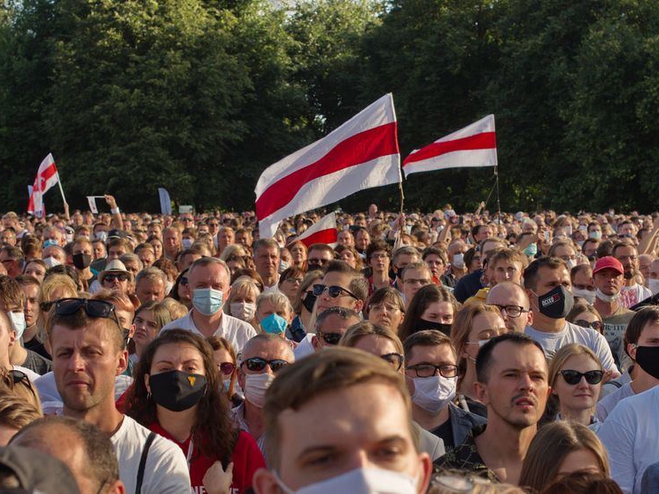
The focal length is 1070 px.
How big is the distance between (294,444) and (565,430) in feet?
7.76

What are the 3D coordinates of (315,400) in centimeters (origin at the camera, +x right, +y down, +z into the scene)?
(-3, 32, 224)

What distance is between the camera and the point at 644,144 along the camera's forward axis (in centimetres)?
4173

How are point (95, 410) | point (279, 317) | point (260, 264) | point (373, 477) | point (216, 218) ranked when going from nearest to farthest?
point (373, 477) < point (95, 410) < point (279, 317) < point (260, 264) < point (216, 218)

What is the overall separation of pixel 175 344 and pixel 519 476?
167 centimetres

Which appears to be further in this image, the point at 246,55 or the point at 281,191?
the point at 246,55

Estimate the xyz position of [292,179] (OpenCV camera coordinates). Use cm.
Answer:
(-41, -75, 1180)

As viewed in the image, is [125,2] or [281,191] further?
[125,2]

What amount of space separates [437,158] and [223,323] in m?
10.1

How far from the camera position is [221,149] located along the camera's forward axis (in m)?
50.6

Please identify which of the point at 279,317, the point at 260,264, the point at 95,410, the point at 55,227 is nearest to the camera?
the point at 95,410

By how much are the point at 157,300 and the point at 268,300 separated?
3.25ft

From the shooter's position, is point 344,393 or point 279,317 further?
point 279,317

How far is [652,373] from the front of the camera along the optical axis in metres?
6.23

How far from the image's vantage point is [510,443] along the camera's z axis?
16.1ft

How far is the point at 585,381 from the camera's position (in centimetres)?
592

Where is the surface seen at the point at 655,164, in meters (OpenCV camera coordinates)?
(12.26, -3.12, 40.23)

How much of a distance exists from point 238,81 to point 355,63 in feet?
23.6

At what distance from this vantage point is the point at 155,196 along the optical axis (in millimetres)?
49503

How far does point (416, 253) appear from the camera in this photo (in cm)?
1097

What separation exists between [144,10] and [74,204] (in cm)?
991

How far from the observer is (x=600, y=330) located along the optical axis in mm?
8405

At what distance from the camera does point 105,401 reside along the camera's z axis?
14.3 ft
